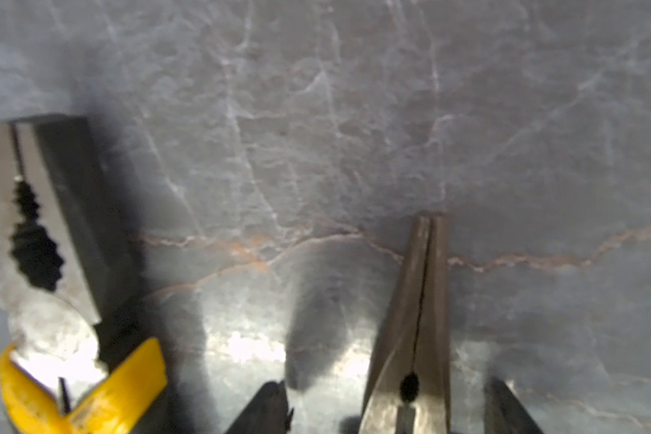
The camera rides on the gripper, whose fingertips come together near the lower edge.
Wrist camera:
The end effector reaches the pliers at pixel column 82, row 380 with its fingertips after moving 2.8in to the left, 0.4in up and 0.1in back.
